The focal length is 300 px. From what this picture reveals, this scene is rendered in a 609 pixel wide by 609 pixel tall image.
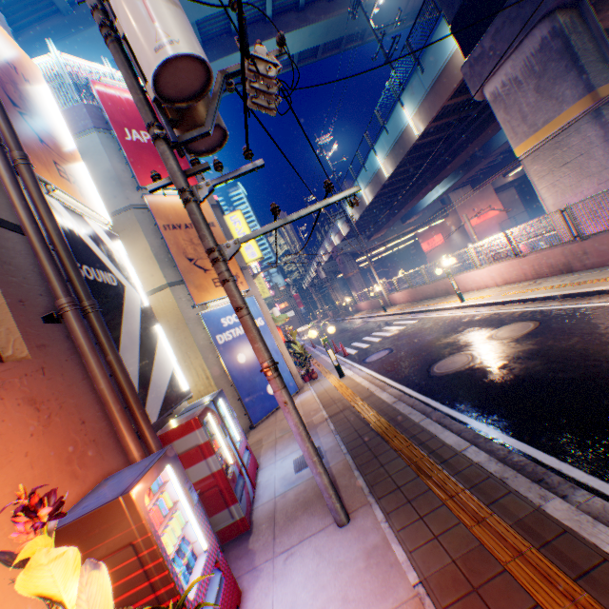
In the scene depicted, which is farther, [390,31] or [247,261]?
[390,31]

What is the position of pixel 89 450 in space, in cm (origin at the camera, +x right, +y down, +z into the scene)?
(-265, 180, 376)

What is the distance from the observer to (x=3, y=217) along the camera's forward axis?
4.20 m

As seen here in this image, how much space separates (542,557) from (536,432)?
225 cm

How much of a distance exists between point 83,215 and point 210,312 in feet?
17.5

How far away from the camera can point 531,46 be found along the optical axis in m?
10.1

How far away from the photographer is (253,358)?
11523mm

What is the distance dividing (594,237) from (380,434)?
959 centimetres

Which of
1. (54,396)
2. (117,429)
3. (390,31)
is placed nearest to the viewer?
(54,396)

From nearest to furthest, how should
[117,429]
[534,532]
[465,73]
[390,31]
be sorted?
[534,532], [117,429], [465,73], [390,31]

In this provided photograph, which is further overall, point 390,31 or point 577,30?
point 390,31

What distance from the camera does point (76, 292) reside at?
4621 mm

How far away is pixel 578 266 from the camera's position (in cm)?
1034

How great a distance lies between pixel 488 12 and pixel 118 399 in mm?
16312

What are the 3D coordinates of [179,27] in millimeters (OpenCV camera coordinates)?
(-1464, -3245, 3562)

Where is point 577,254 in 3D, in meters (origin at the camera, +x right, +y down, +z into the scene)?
(9.12, -1.67, 10.19)

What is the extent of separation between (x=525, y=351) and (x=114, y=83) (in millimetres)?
16274

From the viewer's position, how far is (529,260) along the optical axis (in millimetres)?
11992

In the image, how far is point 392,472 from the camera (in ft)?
15.6

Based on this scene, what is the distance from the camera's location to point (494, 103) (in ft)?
40.0

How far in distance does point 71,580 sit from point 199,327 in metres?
9.23

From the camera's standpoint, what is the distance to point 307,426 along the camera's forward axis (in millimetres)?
8375

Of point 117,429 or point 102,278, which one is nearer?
point 117,429
